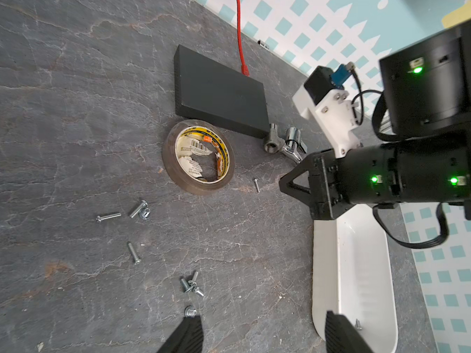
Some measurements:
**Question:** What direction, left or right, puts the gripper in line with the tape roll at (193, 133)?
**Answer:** Left.

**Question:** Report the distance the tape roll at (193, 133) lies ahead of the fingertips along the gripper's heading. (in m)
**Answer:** 0.272 m.

